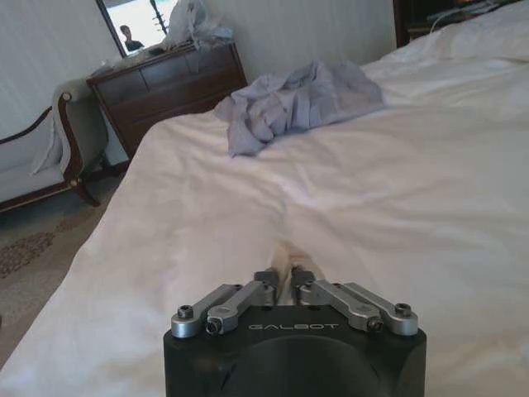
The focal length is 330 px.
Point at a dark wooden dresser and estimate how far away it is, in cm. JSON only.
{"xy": [184, 80], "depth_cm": 253.7}
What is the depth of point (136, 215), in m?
0.606
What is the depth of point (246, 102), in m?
0.878
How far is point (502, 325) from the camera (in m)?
0.251
